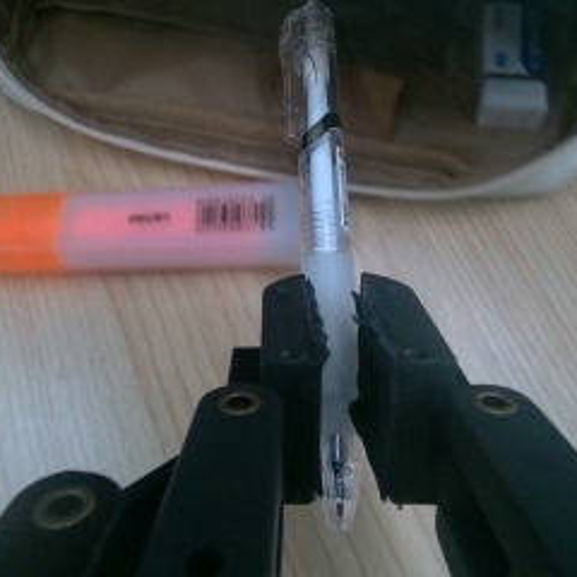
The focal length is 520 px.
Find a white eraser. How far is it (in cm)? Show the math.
Position in the image: (513, 97)
Endpoints: (481, 100), (546, 107)
Apparent span = sqrt((546 - 481)**2 + (107 - 100)**2) = 65 px
Physical span ~ 1.8 cm
Distance = focal length * physical span / apparent span = 520 * 1.8 / 65 = 14.4 cm
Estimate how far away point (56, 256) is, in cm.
15.6
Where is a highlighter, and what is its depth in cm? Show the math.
Position in the image: (205, 227)
Endpoints: (117, 194), (121, 268)
Apparent span = sqrt((121 - 117)**2 + (268 - 194)**2) = 74 px
Physical span ~ 2.2 cm
Distance = focal length * physical span / apparent span = 520 * 2.2 / 74 = 15.5 cm
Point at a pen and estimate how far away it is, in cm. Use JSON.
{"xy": [308, 30], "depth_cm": 12.6}
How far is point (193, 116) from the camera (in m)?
0.173
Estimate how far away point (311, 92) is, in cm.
11.7
